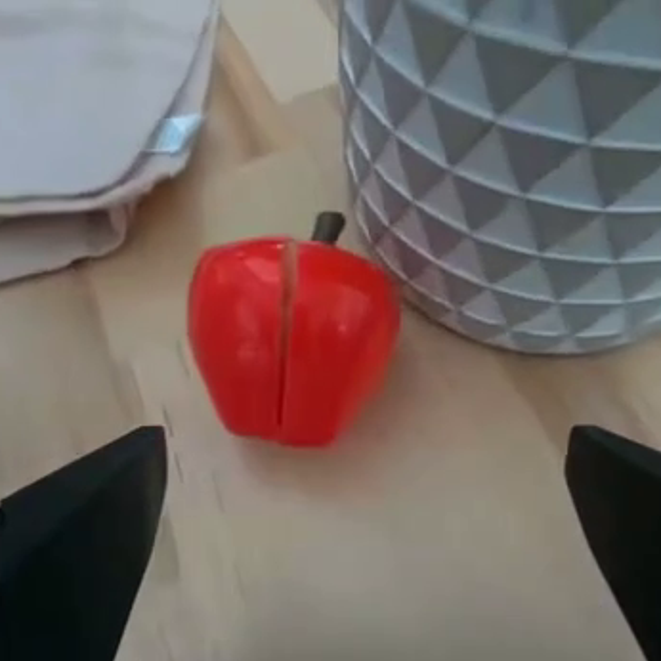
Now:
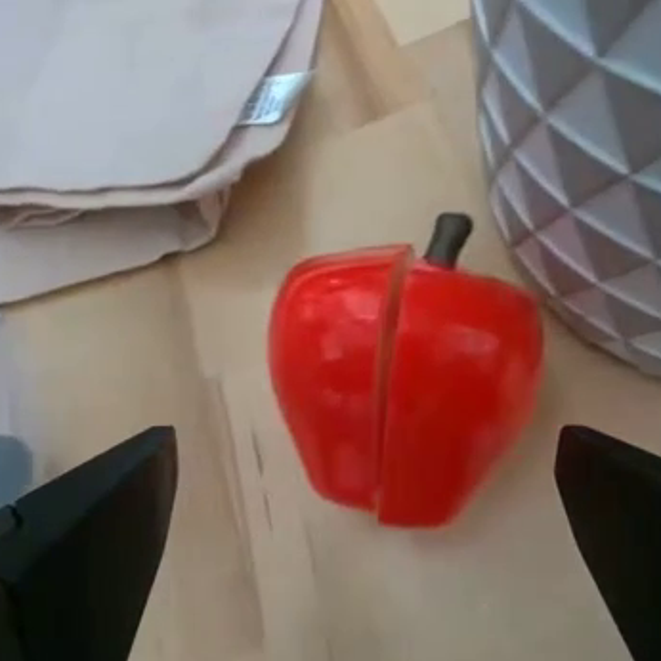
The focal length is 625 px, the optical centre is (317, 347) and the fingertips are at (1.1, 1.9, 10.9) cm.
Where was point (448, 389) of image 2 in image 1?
[335, 335]
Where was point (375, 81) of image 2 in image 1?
[258, 128]
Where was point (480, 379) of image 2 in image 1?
[358, 328]
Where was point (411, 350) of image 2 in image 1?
[305, 307]
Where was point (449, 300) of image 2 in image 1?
[334, 266]
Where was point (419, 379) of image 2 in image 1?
[311, 329]
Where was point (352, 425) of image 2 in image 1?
[258, 367]
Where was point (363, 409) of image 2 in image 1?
[268, 354]
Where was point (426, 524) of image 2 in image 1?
[317, 444]
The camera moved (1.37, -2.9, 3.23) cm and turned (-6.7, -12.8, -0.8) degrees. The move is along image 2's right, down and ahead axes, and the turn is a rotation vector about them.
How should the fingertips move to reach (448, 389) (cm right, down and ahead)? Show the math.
Same point in image 1: (335, 335)
Lens distortion: small
Corrected for the turn = (335, 335) rotated by (6.7, 12.8, 0.8) degrees = (480, 261)
Parallax in y = 261 − 389 = -128 px
Pixels from centre = 261 − 347 = -86 px
Depth = (focal length × move down − pixels from centre × move ahead) ÷ parallax = (625 × (-2.9) − (-86) × 3.23) ÷ (-128) = (-1812.5 − (-277.78)) ÷ (-128) = -1534.72 ÷ (-128) = 12.0 cm
Right of the camera = (x − centre x) × depth ÷ focal length = (448 − 317) × 12.0 ÷ 625 = 2.5 cm
Down from the camera = (y − centre y) × depth ÷ focal length = (389 − 347) × 12.0 ÷ 625 = 0.8 cm
Offset = (right, down, depth) − fingertips = (2.5, 0.8, 12.0) − (1.1, 1.9, 10.9) = (1.4, -1.1, 1.1) cm
Would the fingertips close on that exact spot? maybe
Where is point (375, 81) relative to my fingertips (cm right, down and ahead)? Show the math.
Same point in image 1: (258, 128)
Lens distortion: small
Corrected for the turn = (258, 128) rotated by (6.7, 12.8, 0.8) degrees = (403, 41)
Parallax in y = 41 − 81 = -40 px
Pixels from centre = 41 − 347 = -306 px
Depth = (focal length × move down − pixels from centre × move ahead) ÷ parallax = (625 × (-2.9) − (-306) × 3.23) ÷ (-40) = (-1812.5 − (-988.38)) ÷ (-40) = -824.12 ÷ (-40) = 20.6 cm
Right of the camera = (x − centre x) × depth ÷ focal length = (375 − 317) × 20.6 ÷ 625 = 1.9 cm
Down from the camera = (y − centre y) × depth ÷ focal length = (81 − 347) × 20.6 ÷ 625 = -8.8 cm
Offset = (right, down, depth) − fingertips = (1.9, -8.8, 20.6) − (1.1, 1.9, 10.9) = (0.8, -10.7, 9.7) cm
Would the fingertips close on that exact spot? no
